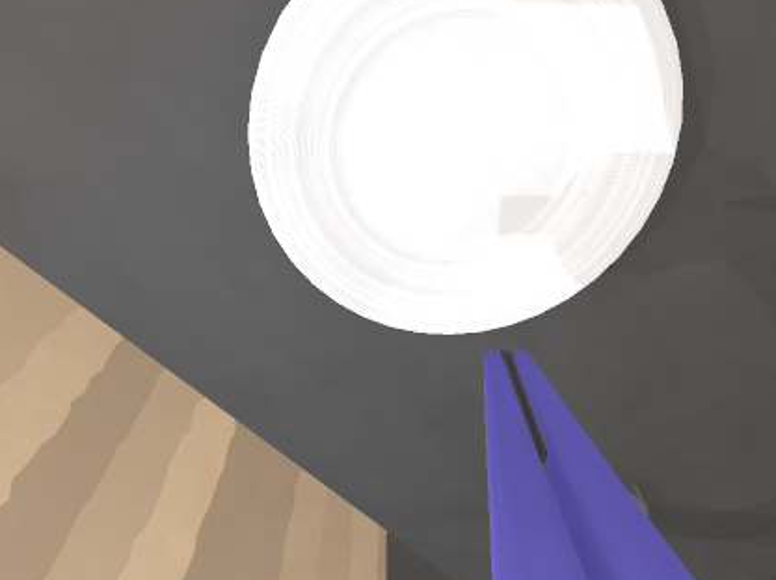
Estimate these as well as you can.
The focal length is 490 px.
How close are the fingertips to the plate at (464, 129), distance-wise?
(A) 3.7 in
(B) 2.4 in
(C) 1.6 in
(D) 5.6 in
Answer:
D
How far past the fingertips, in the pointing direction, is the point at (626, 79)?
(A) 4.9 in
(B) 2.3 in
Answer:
A
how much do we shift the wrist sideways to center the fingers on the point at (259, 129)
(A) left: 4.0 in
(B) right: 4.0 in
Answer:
A
